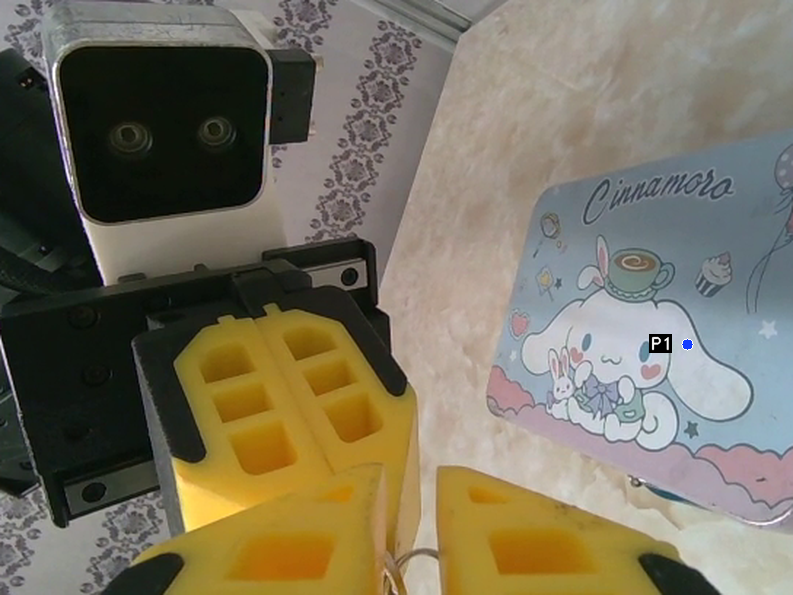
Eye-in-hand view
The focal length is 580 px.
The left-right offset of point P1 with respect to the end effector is ten centimetres to the right.
